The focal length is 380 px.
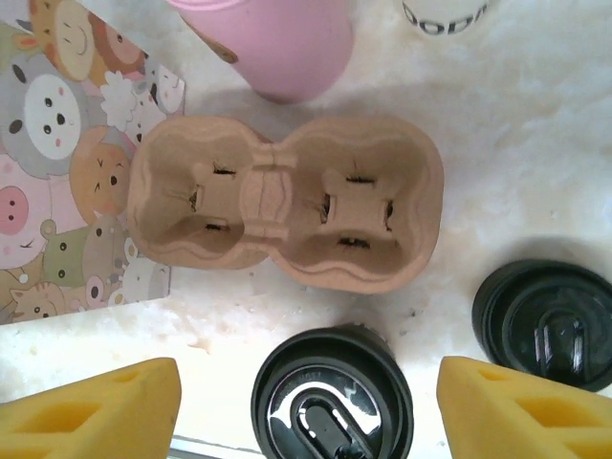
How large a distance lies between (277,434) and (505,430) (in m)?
0.158

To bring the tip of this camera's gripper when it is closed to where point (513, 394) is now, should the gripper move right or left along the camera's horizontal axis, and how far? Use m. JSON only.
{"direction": "right", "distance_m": 0.038}

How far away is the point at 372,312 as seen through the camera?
30.5cm

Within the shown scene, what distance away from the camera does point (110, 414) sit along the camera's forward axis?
6.5 cm

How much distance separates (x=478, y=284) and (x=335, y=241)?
0.384 ft

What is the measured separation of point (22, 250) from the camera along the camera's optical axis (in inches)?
8.43

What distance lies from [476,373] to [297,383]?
129mm

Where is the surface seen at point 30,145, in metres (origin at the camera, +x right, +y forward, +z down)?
(-0.160, 0.216, -0.051)

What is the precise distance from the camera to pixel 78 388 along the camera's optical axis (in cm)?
7.4

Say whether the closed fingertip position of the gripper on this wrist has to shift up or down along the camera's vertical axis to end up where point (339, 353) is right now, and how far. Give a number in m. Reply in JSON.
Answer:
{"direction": "down", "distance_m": 0.026}

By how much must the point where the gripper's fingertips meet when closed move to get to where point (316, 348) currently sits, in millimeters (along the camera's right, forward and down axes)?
(5, 105, 25)

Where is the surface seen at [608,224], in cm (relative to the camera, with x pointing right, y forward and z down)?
(21.5, 26.4, -0.7)

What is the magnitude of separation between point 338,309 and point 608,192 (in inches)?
8.46

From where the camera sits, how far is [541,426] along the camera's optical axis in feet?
0.199

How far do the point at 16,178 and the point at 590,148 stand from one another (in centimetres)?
37.5

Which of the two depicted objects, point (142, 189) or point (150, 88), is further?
point (150, 88)

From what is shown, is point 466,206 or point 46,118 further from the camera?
point 466,206

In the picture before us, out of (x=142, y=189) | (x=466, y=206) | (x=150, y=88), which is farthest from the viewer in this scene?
(x=150, y=88)

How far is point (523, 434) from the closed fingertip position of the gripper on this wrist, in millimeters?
48

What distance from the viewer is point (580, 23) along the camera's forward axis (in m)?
0.276

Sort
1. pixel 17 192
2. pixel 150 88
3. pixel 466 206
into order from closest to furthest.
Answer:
pixel 17 192 → pixel 466 206 → pixel 150 88

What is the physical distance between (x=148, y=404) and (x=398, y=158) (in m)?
0.198

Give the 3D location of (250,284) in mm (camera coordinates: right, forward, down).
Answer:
(-50, 334, 45)

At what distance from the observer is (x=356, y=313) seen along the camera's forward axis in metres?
0.308

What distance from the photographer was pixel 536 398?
71 millimetres

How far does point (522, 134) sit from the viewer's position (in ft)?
0.927

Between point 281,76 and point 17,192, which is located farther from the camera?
point 281,76
